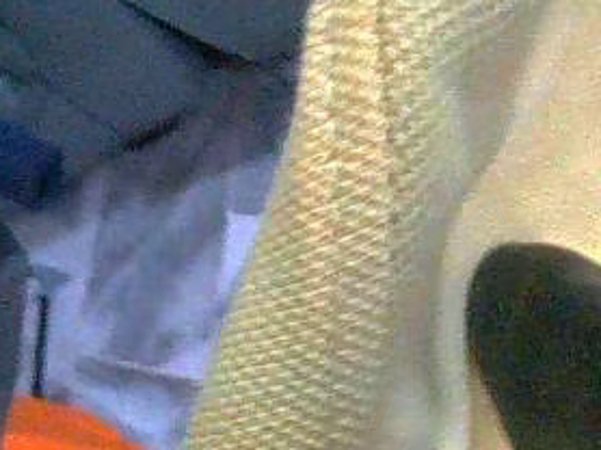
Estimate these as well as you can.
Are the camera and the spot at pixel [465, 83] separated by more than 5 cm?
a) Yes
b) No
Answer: a
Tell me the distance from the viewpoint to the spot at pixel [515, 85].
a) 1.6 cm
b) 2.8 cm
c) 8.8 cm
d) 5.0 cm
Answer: c
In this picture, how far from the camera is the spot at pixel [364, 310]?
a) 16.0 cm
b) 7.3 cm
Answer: b
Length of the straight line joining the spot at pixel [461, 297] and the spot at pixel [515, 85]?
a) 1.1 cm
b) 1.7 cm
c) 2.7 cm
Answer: c
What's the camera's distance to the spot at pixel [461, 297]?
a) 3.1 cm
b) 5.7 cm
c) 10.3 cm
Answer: c
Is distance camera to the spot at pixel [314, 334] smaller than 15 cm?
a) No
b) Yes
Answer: b
